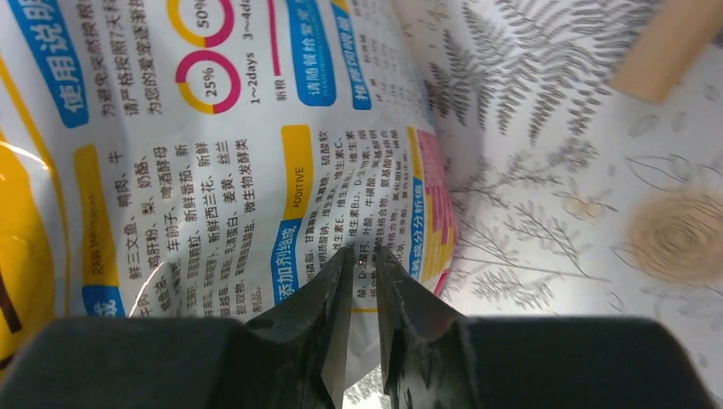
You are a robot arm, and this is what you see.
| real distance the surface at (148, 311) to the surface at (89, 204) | 0.04 m |
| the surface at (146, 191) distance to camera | 0.11 m |
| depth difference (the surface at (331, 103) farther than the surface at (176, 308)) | 0.02 m |
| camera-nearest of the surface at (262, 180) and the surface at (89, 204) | The surface at (89, 204) |
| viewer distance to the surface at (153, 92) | 0.11 m |
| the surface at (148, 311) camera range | 0.11 m |
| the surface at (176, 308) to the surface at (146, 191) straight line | 0.04 m |
